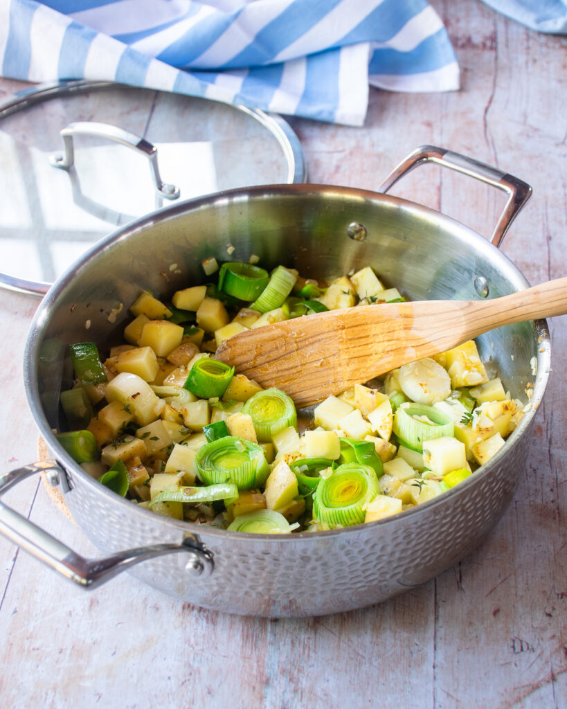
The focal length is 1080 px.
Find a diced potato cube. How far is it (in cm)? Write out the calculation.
Pixel: (134, 396)
Endpoints: (114, 378), (155, 416)
Span in the image = √((155 - 114)² + (416 - 378)²) = 56 px
Real span ≈ 3.2 cm
Depth = focal length · real span / span in the image = 1080 · 3.2 / 56 = 61.7 cm
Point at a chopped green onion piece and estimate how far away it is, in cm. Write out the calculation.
Pixel: (198, 494)
Endpoints: (149, 502), (237, 490)
Span in the image = √((237 - 149)² + (502 - 490)²) = 89 px
Real span ≈ 4.5 cm
Depth = focal length · real span / span in the image = 1080 · 4.5 / 89 = 54.6 cm
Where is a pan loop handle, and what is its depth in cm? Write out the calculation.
Pixel: (473, 171)
Endpoints: (408, 156), (525, 202)
Span in the image = √((525 - 408)² + (202 - 156)²) = 126 px
Real span ≈ 7.4 cm
Depth = focal length · real span / span in the image = 1080 · 7.4 / 126 = 63.4 cm
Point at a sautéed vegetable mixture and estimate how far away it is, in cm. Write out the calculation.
Pixel: (259, 432)
Endpoints: (64, 396), (510, 432)
Span in the image = √((510 - 64)² + (432 - 396)²) = 447 px
Real span ≈ 25.3 cm
Depth = focal length · real span / span in the image = 1080 · 25.3 / 447 = 61.1 cm
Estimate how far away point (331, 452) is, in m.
0.59
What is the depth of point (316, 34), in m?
0.84
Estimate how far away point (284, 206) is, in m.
0.66
